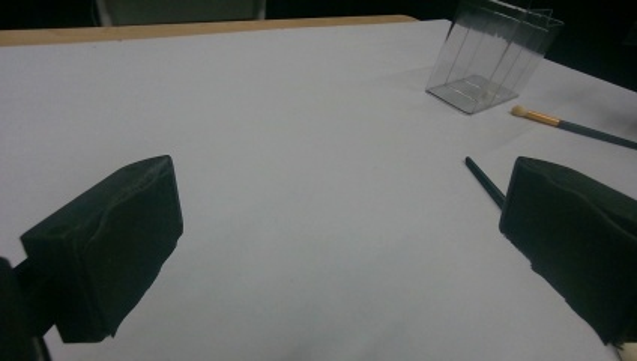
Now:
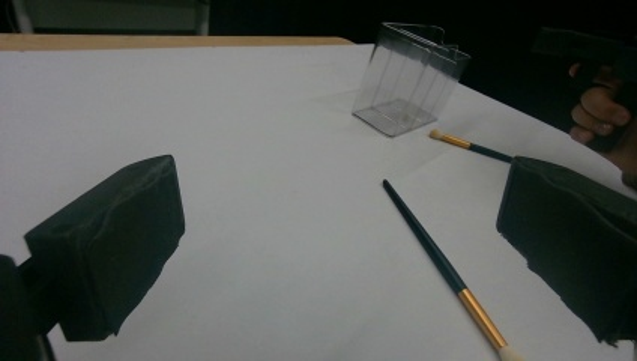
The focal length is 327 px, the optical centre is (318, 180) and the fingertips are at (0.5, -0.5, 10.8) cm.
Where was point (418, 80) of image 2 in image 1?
[502, 52]
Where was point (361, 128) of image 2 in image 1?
[435, 106]
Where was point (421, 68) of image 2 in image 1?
[506, 38]
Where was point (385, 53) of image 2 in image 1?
[463, 26]
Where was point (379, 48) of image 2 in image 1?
[457, 21]
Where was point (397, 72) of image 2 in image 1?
[475, 46]
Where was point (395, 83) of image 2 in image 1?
[472, 58]
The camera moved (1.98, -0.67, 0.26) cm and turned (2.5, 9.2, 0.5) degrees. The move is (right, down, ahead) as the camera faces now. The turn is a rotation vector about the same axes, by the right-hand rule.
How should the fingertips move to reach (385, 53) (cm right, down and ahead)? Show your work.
Match in image 1: (463, 26)
Lens distortion: small, but there's too little parallax to triangulate reliably
Estimated depth: about 33.2 cm
Right of the camera = (x - centre x) * depth / focal length = (385 - 318) * 33.2 / 327 = 6.8 cm
Down from the camera = (y - centre y) * depth / focal length = (53 - 180) * 33.2 / 327 = -12.9 cm
Offset = (right, down, depth) - fingertips = (6.8, -12.9, 33.2) - (0.5, -0.5, 10.8) = (6.3, -12.4, 22.4) cm
Would closing now pinch that exact spot? no
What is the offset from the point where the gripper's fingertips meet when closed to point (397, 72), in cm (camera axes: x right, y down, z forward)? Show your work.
Match in image 1: (475, 46)
Lens distortion: small, but there's too little parallax to triangulate reliably
Estimated depth: about 33.6 cm
Right of the camera = (x - centre x) * depth / focal length = (397 - 318) * 33.6 / 327 = 8.1 cm
Down from the camera = (y - centre y) * depth / focal length = (72 - 180) * 33.6 / 327 = -11.1 cm
Offset = (right, down, depth) - fingertips = (8.1, -11.1, 33.6) - (0.5, -0.5, 10.8) = (7.6, -10.6, 22.8) cm
Would closing now pinch that exact spot? no
